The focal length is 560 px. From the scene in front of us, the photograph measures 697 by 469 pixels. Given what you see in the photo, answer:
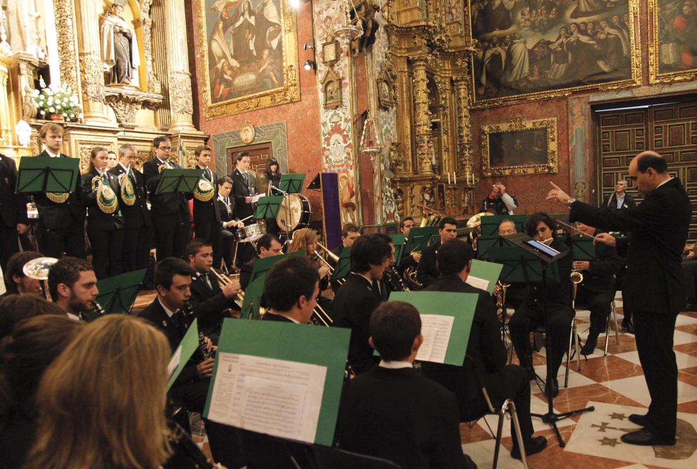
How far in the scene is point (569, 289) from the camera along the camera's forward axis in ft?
16.6

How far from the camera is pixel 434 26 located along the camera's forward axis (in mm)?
10930

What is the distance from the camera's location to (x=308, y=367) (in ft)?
6.48

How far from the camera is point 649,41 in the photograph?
11.2 m

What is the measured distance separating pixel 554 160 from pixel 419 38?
167 inches

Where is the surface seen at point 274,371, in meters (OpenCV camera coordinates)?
(-0.27, 0.50, 2.03)

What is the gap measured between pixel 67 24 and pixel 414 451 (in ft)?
37.7

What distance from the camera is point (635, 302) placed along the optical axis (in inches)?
143

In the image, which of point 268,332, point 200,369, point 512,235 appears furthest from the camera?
point 512,235

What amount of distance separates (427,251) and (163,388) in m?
4.65

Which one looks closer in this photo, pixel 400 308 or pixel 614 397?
pixel 400 308

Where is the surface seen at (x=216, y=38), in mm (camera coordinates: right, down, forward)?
(-2968, -4402, 12547)

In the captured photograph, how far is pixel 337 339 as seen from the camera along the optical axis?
6.43 ft

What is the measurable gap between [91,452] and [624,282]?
3494 millimetres

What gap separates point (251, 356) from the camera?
211cm

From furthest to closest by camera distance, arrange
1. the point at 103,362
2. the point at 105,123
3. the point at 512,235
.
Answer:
the point at 105,123 > the point at 512,235 > the point at 103,362

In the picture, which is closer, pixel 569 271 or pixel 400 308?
pixel 400 308

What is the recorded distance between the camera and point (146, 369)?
1.40 metres

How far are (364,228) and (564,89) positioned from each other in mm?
5741

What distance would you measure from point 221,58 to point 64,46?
3.18m

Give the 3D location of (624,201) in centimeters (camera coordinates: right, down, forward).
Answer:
(461, -55, 931)

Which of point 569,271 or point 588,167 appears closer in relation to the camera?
point 569,271

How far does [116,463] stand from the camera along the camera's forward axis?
136 cm
